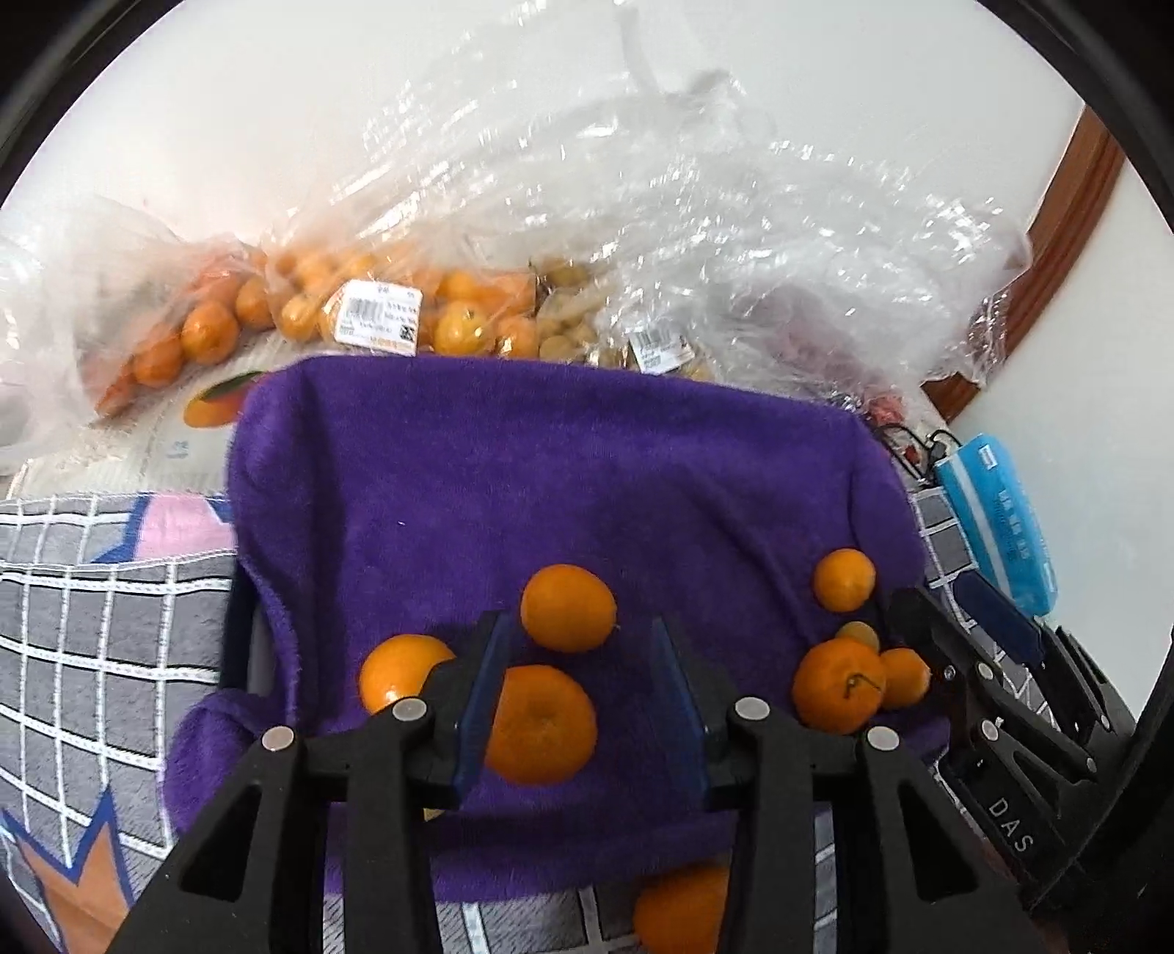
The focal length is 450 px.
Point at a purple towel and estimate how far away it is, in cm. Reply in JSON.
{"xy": [558, 470], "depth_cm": 21.2}
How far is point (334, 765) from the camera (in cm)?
6.1
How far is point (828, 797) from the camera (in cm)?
6.1
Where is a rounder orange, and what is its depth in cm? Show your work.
Pixel: (569, 607)
Endpoints: (519, 605), (616, 612)
Span in the image = sqrt((616 - 519)^2 + (612 - 605)^2) = 97 px
Actual span ≈ 3.5 cm
Distance = focal length * actual span / span in the image = 450 * 3.5 / 97 = 16.2 cm
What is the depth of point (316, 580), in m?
0.149
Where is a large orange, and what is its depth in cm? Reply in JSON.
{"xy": [544, 727], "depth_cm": 12.4}
